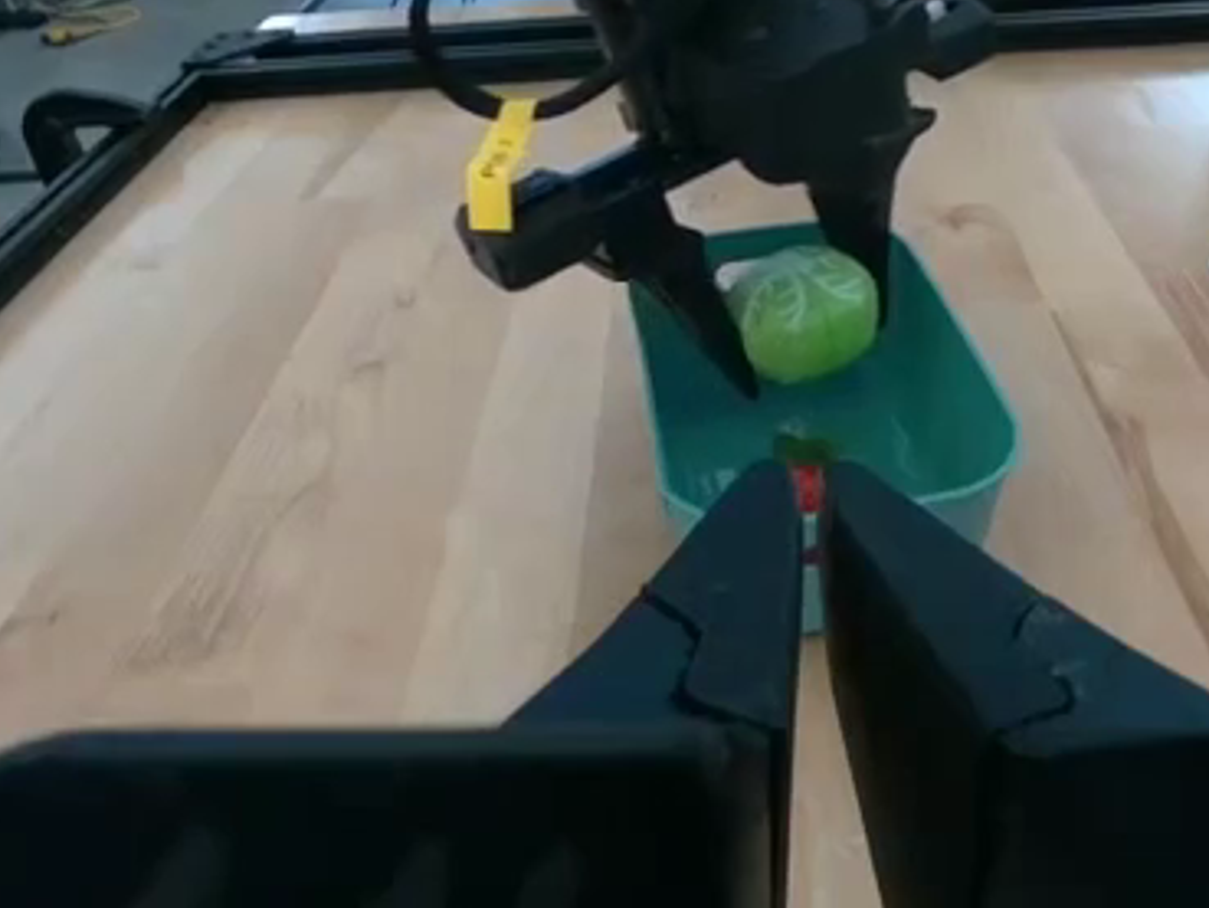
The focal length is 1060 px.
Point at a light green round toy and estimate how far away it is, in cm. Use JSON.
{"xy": [807, 306], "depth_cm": 33.0}
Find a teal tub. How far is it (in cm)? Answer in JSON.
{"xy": [909, 414], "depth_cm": 37.4}
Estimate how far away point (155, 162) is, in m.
0.618
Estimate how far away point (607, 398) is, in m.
0.408
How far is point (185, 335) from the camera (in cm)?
46.3
